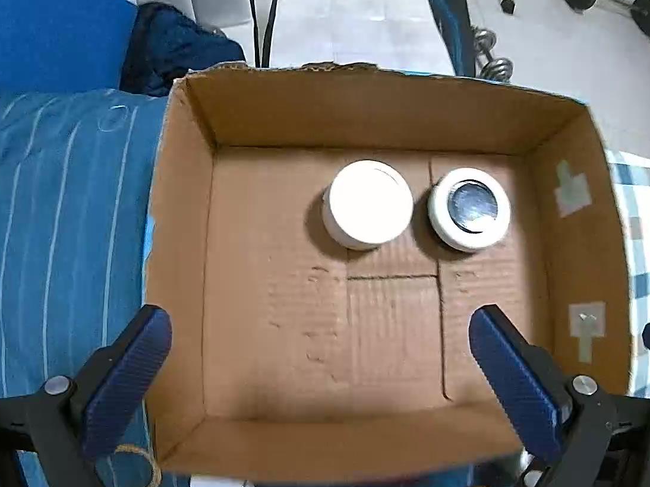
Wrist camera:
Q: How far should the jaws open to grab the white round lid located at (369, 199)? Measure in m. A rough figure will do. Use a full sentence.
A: Side to side, the width of the white round lid located at (369, 199) is about 0.07 m.
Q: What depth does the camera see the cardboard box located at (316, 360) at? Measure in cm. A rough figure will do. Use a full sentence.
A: Looking through the camera, the cardboard box located at (316, 360) is about 28 cm away.
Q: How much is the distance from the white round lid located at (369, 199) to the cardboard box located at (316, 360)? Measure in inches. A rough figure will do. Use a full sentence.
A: From the white round lid located at (369, 199) to the cardboard box located at (316, 360) it is 6 in.
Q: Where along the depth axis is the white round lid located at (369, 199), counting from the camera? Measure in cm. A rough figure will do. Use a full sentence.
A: Relative to the camera, the white round lid located at (369, 199) sits at a depth of 29 cm.
